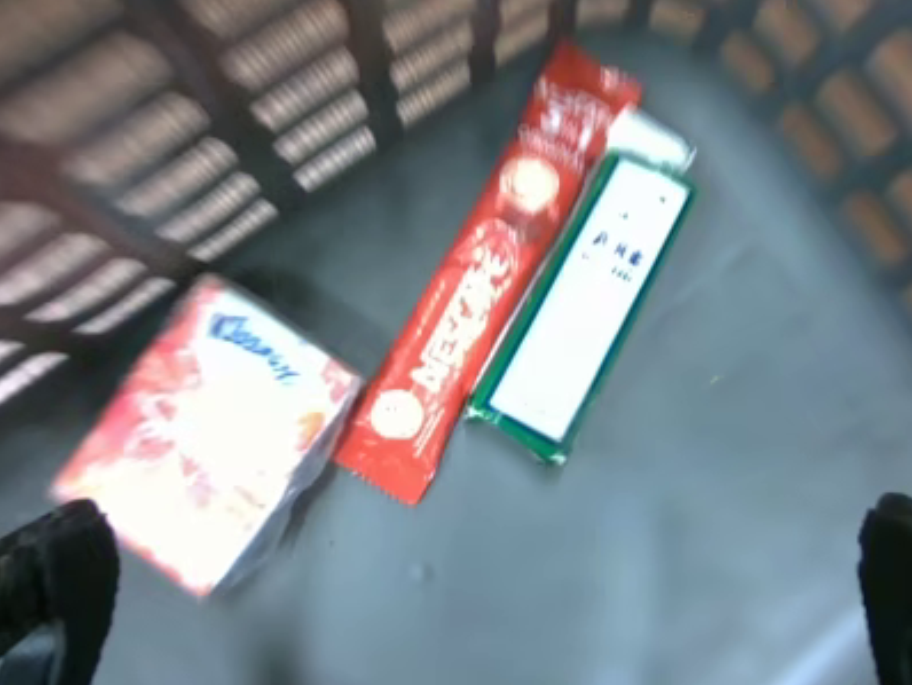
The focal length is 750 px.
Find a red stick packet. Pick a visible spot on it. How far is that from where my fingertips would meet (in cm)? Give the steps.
Where the fingertips would meet: at (485, 540), depth ≈ 9.5 cm
Red stick packet: at (406, 415), depth ≈ 22.5 cm
Forward = object depth − fingertip depth = 22.5 − 9.5 = 13.0 cm
Right of the fingertips ≈ -2.5 cm
Down from the fingertips ≈ 0.8 cm
Total distance = √(forward² + right² + down²) = √(13.0² + (-2.5)² + 0.8²) = 13.3 cm
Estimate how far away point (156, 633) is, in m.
0.219
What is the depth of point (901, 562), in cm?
8.6
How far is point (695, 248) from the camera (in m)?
0.248
